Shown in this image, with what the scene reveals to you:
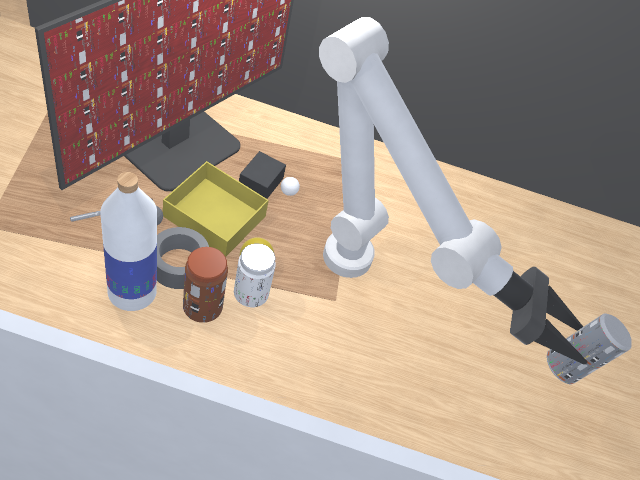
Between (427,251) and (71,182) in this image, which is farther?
(427,251)

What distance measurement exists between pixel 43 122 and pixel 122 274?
51.4cm

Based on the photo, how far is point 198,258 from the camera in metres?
1.251

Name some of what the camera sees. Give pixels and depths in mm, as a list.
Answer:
- jar [254,275]: 1299 mm

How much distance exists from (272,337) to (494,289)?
430 millimetres

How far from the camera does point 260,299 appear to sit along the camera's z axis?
1.361 metres

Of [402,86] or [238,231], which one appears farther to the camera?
[402,86]

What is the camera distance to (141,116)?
55.33 inches

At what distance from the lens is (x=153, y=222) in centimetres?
117.3

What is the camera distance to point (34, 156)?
1.505 metres

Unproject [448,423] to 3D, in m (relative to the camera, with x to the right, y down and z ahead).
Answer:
(0.229, 0.327, 1.311)

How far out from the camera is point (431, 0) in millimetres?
1580

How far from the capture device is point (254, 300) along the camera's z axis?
1.357m

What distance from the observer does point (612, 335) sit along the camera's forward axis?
112.4 cm

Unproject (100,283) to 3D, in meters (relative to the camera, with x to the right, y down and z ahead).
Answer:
(-0.404, 0.080, 1.356)

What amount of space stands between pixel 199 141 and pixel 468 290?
0.654m

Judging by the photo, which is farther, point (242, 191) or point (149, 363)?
point (242, 191)

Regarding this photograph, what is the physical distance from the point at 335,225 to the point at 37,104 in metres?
0.724
